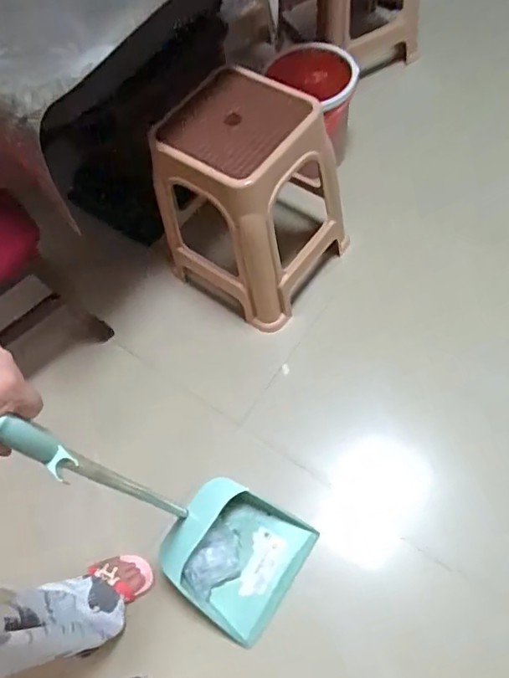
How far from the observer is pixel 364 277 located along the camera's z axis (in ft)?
4.74

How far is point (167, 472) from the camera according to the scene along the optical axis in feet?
4.79

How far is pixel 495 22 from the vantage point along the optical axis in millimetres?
1541

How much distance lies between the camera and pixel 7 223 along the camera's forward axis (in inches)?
50.25

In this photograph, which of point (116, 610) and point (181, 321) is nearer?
point (116, 610)

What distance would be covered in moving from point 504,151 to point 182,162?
88.7 centimetres

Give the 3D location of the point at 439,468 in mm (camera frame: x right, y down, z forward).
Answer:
(464, 324, 1343)

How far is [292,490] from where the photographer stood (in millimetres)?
1413

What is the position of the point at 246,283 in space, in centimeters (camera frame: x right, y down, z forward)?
(-2.0, -13.7, 132.0)

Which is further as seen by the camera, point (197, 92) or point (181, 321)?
point (181, 321)

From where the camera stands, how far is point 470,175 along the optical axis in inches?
57.32

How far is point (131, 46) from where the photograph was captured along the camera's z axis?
0.84m

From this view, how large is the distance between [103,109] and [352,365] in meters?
0.87

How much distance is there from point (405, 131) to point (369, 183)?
203mm

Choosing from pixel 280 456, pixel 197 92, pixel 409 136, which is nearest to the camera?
pixel 197 92

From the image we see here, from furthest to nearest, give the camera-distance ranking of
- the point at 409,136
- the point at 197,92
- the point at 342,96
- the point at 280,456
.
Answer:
the point at 409,136
the point at 280,456
the point at 342,96
the point at 197,92

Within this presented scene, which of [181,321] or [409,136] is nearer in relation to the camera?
[181,321]

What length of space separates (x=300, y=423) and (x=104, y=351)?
1.870 ft

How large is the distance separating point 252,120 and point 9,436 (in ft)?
2.79

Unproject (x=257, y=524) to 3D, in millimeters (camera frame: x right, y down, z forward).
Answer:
(6, 408, 1179)

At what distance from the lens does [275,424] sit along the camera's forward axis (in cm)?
146.0

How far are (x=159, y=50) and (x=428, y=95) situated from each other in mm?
1046

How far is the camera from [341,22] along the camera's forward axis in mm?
1469
